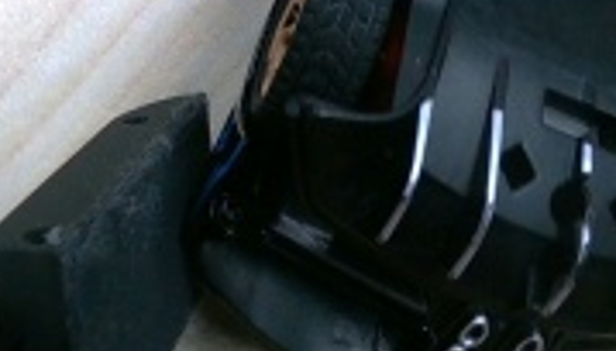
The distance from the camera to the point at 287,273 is 0.086 m.
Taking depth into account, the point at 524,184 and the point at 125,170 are 0.037 m apart.
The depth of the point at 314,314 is 0.086 m.
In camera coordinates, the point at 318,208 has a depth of 0.075 m.
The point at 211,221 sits 0.087 m from the camera.
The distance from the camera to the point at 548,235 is 0.069 m.
